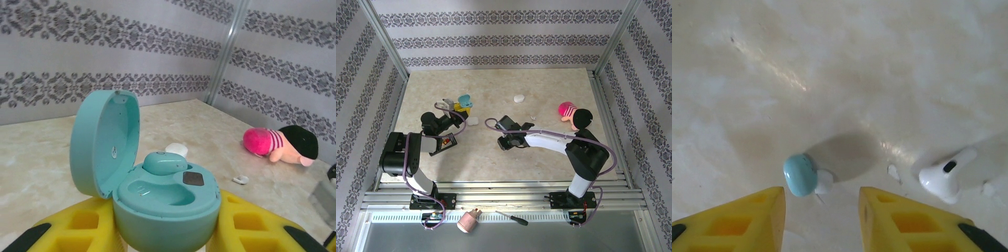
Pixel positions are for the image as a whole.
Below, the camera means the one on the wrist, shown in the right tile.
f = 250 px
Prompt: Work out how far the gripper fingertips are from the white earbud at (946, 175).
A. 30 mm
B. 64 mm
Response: B

